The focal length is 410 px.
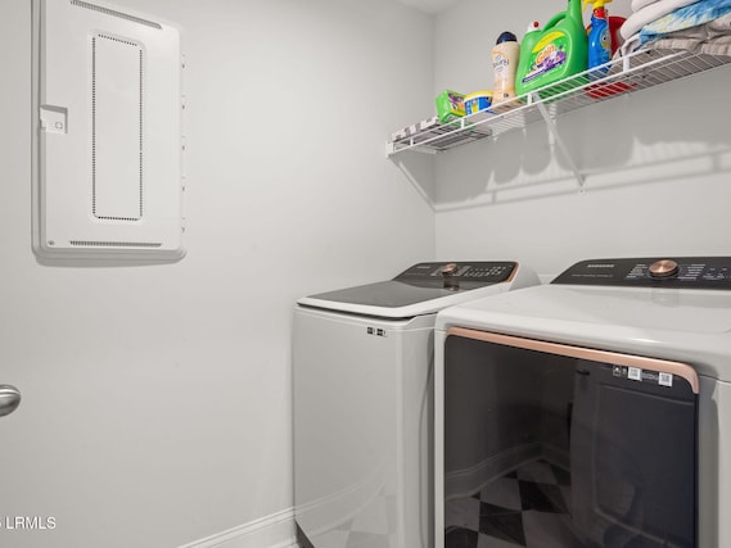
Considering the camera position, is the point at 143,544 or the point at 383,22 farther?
the point at 383,22

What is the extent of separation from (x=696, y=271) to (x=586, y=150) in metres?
0.70

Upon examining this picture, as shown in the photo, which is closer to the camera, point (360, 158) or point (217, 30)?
point (217, 30)

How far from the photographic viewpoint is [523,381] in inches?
38.8

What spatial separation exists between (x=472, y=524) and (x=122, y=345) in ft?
4.25

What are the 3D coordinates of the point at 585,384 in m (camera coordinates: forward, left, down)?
(0.86, -0.46, 0.23)

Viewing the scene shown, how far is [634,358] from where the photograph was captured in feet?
2.55

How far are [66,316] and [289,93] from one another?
126 cm

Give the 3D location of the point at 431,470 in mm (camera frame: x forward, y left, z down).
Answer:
(1315, -211, 632)

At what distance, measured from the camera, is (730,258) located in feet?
3.98

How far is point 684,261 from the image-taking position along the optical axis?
129 centimetres

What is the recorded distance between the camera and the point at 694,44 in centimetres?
108

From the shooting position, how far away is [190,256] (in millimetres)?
1601

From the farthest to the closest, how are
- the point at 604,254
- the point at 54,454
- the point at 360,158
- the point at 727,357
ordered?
the point at 360,158, the point at 604,254, the point at 54,454, the point at 727,357

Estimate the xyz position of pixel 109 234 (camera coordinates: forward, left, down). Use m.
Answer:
(1.41, 0.88, -0.14)

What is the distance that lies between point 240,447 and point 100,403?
0.56 m

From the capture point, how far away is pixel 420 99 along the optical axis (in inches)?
92.1

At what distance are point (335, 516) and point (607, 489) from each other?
103cm

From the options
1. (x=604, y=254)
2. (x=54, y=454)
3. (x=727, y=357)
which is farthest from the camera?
(x=604, y=254)

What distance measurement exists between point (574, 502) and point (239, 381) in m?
1.29

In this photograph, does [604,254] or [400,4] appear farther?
[400,4]

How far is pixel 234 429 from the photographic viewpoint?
5.57 ft

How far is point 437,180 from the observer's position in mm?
2383
